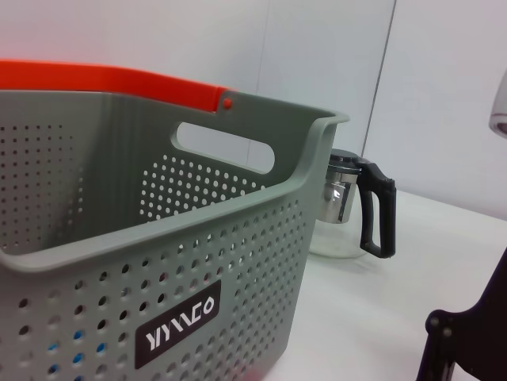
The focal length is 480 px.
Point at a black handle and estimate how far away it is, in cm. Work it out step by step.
Position in the image: (372, 180)
Edge pixels: (375, 164), (379, 257)
Size in pixels = √((379 − 375)² + (257 − 164)²) = 93 px
Physical size ≈ 10.8 cm
Distance = focal length × physical size / size in pixels = 480 × 10.8 / 93 = 55.7 cm
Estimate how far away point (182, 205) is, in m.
0.46
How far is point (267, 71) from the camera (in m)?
0.66
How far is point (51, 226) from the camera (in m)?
0.45
